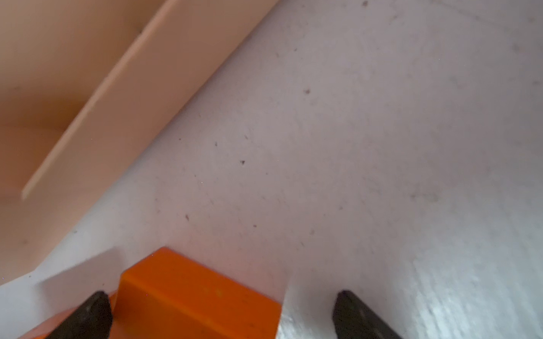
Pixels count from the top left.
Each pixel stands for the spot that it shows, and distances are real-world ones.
- Please compute the straight-line distance between the spot at 495,64 and the spot at 180,59.
- About 10.4 centimetres
- How far is it from the spot at 341,223 over to the spot at 295,331?
- About 4.7 centimetres
- From the camera's point of view, which is nearer: the spot at 91,260 or the spot at 495,64?
- The spot at 495,64
- Tell me which of the spot at 180,59 and the spot at 341,223 is more distant from the lens.
- The spot at 341,223
- Looking at this photo, what's the depth of the spot at 494,169?
- About 9.9 centimetres
